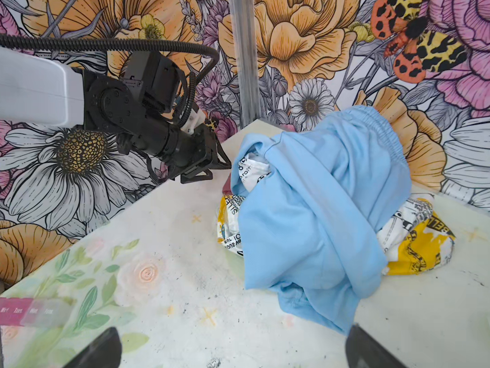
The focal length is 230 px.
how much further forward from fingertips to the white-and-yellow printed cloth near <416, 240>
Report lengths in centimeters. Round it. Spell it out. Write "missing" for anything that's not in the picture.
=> Twenty centimetres
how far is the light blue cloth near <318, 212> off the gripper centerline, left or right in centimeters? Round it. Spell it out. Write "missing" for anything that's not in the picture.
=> Right eleven centimetres
